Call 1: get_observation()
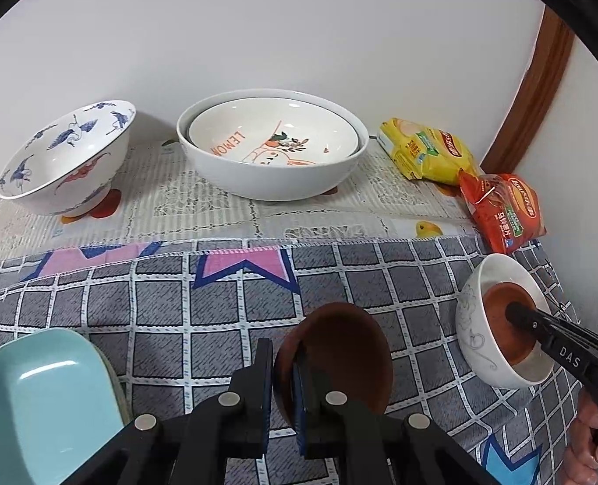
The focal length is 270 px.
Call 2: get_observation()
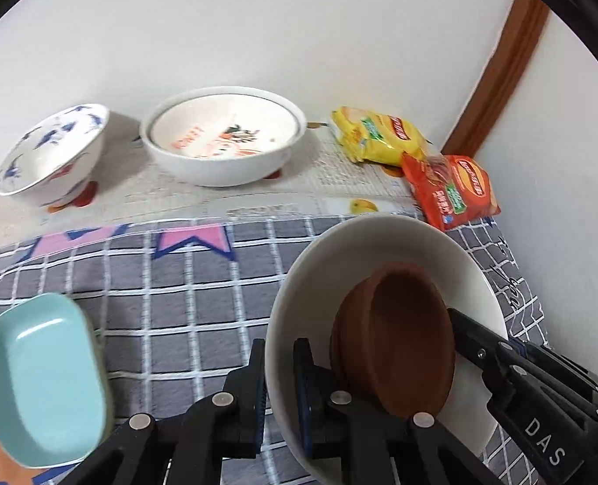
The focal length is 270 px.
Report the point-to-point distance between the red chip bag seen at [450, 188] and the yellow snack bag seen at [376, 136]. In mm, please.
126 millimeters
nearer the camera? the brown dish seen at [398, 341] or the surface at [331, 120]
the brown dish seen at [398, 341]
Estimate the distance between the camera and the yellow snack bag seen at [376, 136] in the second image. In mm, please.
358 millimeters
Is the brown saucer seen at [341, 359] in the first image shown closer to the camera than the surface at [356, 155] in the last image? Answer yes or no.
yes
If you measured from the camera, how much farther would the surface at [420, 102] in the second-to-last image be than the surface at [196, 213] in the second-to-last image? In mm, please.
139 millimeters
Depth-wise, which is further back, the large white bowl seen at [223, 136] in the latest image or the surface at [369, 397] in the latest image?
the large white bowl seen at [223, 136] in the latest image
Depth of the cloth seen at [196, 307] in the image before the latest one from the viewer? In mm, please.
182 millimeters
